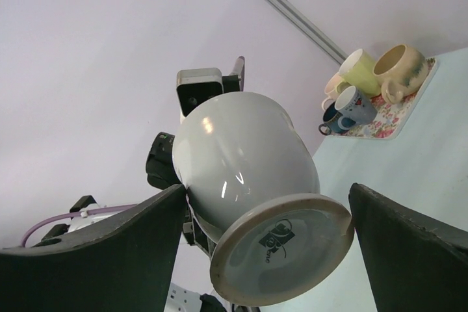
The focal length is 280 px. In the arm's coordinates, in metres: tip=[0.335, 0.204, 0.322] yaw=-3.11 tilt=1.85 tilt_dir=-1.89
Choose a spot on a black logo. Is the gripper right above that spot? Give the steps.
Black logo: at (281, 234)
Spot straight below the gripper: (268, 189)
Gap right in the image ≈ 0.002 m
Gap up in the image ≈ -0.033 m
Image right, in the arm's axes = (cos(yaw), sin(yaw)) = (cos(-3.11), sin(-3.11)) = (-1.000, -0.032)
Image up, in the arm's axes = (-sin(yaw), cos(yaw)) = (0.032, -1.000)
Move = gap right × image right + gap up × image up = 0.002 × (-1.000, -0.032) + (-0.033) × (0.032, -1.000) = (-0.003, 0.033) m
New position = tip + move = (0.335, 0.204) + (-0.003, 0.033) = (0.332, 0.237) m
Length of the move = √((-0.003)² + 0.033²) = 0.033 m
Lined up (within 0.02 m)? 0.033 ≥ 0.02, so no
